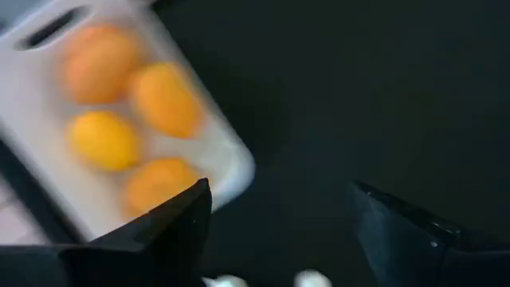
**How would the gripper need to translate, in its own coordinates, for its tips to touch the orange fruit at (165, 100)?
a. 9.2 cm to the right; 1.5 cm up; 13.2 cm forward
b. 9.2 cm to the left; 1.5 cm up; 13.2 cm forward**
b

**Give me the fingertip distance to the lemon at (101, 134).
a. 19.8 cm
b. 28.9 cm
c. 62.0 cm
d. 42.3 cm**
a

